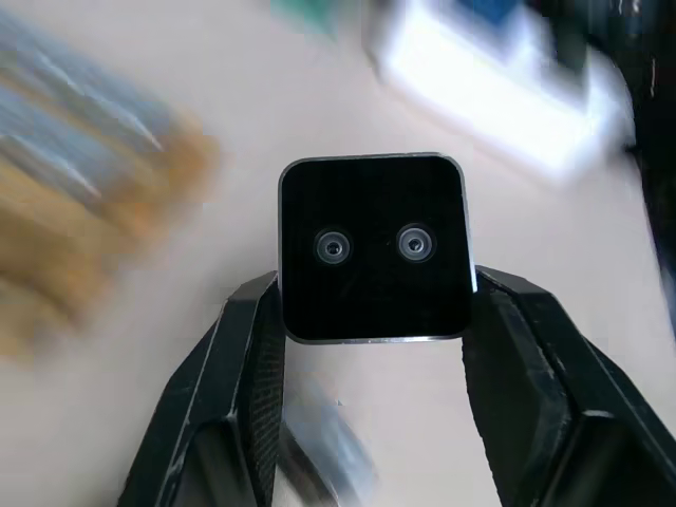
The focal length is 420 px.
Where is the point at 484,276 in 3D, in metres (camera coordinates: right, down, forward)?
(0.033, 0.005, 0.090)

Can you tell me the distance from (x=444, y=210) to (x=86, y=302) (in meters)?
0.161

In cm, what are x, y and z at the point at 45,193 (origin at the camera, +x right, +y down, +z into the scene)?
(-12.4, -2.6, 17.9)

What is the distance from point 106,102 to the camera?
215mm

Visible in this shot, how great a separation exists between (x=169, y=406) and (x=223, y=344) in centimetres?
1.2

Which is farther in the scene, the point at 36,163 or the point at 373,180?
the point at 36,163

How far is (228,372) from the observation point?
63 millimetres

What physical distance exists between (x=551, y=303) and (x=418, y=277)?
2.7cm

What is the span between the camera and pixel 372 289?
3.62 inches

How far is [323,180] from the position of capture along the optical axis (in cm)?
9.6

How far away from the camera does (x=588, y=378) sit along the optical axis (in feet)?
0.199

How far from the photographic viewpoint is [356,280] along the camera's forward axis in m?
0.092

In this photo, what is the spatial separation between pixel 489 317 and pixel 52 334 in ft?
0.563

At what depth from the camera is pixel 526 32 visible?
414 mm

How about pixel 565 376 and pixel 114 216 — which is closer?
pixel 565 376

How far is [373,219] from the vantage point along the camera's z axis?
94mm

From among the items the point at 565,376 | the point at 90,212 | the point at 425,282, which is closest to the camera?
the point at 565,376
